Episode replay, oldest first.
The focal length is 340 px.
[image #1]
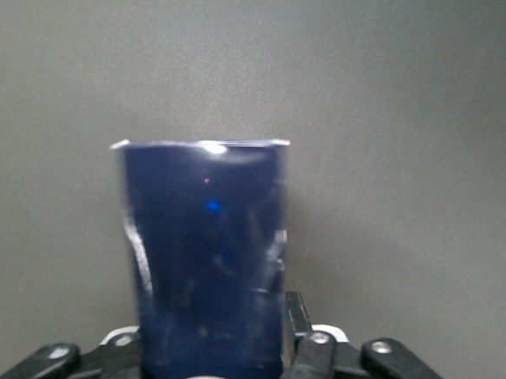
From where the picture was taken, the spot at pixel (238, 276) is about ten centimetres away.
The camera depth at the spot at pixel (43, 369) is ten centimetres.
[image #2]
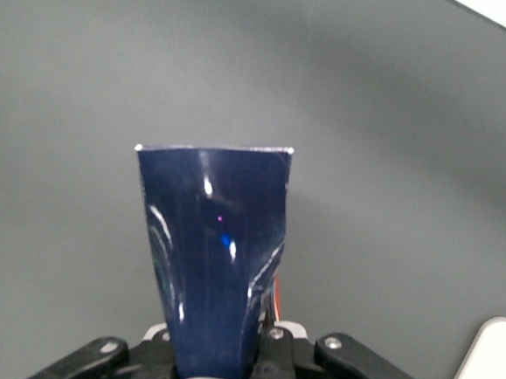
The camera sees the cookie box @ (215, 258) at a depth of nine centimetres.
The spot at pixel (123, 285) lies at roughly fifty centimetres from the camera.
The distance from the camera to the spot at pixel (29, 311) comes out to fifty centimetres.
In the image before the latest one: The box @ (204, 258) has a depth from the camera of ten centimetres.
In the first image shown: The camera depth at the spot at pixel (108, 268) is twenty-one centimetres.
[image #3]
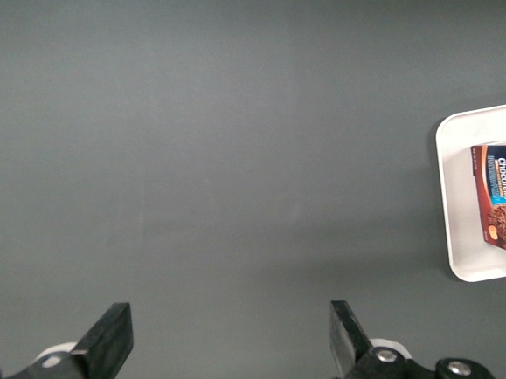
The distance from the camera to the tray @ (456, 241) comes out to fifty-one centimetres.
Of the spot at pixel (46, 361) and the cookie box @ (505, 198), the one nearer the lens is the spot at pixel (46, 361).
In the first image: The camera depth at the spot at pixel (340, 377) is ten centimetres.
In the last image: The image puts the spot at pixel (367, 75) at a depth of forty-eight centimetres.
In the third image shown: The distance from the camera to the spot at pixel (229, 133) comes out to forty-nine centimetres.
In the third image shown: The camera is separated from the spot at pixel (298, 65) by forty-eight centimetres.
